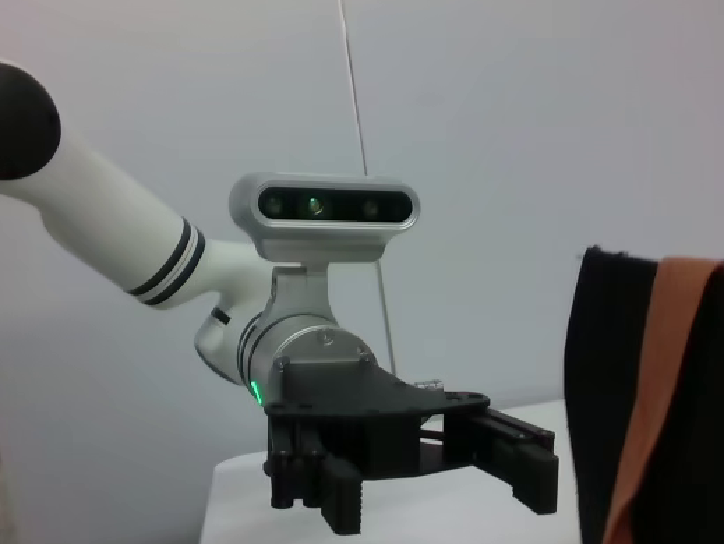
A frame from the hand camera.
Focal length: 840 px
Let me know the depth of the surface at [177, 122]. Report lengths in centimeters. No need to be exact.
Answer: 82
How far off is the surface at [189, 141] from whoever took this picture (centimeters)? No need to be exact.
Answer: 82
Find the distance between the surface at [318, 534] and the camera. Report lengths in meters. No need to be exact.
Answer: 0.61
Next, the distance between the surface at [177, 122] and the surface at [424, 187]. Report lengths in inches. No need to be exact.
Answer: 10
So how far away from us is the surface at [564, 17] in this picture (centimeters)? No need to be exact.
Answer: 85
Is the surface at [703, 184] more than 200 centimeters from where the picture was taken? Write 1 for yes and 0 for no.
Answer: 0
